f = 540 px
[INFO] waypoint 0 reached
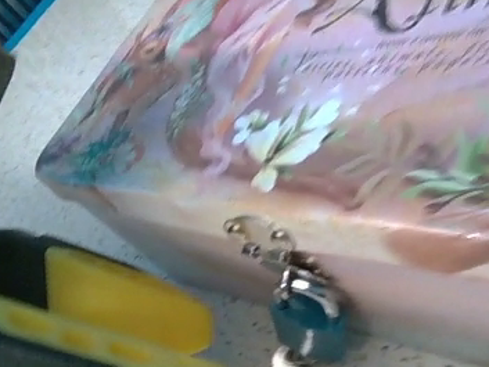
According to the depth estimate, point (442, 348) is seventeen centimetres from the camera.
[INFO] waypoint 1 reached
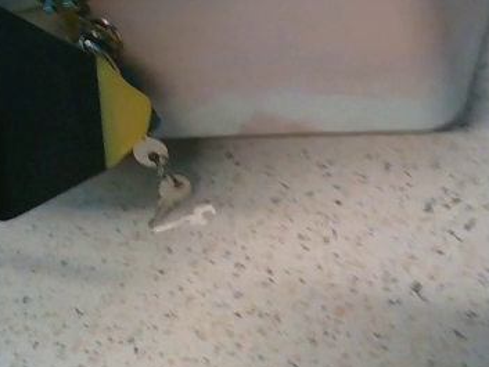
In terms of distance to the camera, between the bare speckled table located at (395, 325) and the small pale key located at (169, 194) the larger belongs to the small pale key.
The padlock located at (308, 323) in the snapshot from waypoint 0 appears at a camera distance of sixteen centimetres.
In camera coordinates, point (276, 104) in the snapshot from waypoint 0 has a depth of sixteen centimetres.
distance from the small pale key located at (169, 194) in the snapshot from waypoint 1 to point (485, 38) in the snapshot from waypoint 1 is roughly fifteen centimetres
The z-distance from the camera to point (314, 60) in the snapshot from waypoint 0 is seventeen centimetres.
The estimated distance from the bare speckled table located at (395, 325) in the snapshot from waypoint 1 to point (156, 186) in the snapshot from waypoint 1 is fourteen centimetres.
